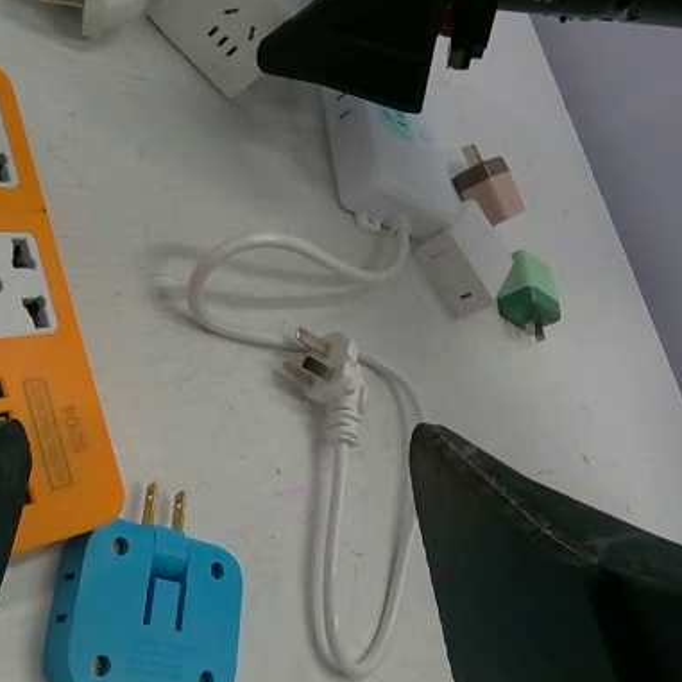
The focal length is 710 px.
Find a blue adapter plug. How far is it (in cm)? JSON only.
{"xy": [144, 618], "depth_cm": 22.6}
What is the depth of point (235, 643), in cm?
24.3
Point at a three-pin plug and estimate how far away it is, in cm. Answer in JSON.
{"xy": [326, 366], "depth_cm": 31.3}
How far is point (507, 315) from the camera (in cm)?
49.1
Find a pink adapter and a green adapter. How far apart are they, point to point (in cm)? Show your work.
Pink adapter: pixel (487, 188), depth ≈ 49.3 cm
Green adapter: pixel (528, 290), depth ≈ 47.8 cm
Gap in the image plane ≈ 7.7 cm
Depth gap = 49.3 − 47.8 = 1.5 cm
Straight-line distance = √(gap in the image plane² + depth gap²) = √(7.7² + 1.5²) = 7.8 cm
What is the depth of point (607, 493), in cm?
51.3
